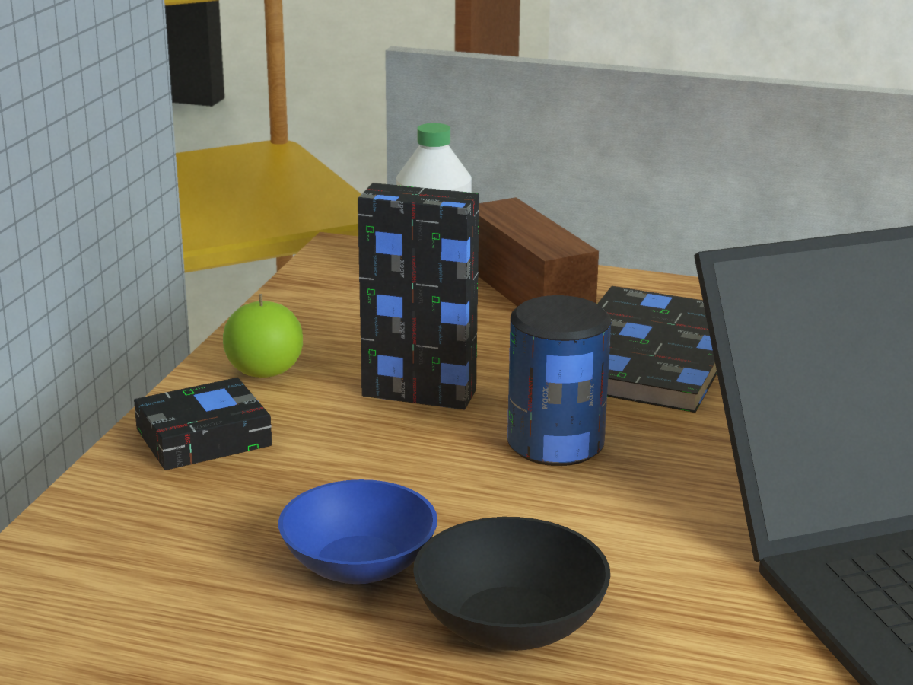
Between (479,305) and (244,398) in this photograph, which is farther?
(479,305)

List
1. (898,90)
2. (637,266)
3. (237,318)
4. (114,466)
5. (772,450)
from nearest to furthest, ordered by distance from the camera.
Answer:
(772,450)
(114,466)
(237,318)
(898,90)
(637,266)

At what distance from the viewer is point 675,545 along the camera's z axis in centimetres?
104.4

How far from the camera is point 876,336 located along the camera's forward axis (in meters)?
1.06

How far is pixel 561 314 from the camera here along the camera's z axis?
1121mm

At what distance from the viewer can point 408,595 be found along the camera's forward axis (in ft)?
3.24

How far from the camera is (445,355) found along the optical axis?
1.20 m

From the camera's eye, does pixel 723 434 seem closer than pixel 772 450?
No

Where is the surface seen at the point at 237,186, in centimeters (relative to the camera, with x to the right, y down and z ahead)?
(-32.4, -23.1, 226.7)

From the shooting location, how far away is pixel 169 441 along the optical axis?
112.1 centimetres

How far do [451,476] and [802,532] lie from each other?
0.26 metres

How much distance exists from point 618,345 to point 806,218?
47.3 centimetres

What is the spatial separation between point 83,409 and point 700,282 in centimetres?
69.4

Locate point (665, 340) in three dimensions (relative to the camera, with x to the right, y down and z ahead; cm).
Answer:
(17.7, -0.2, 130.0)

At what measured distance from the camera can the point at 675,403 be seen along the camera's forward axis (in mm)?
1224

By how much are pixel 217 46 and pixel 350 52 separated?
0.65 meters

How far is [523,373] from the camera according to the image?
3.663 feet
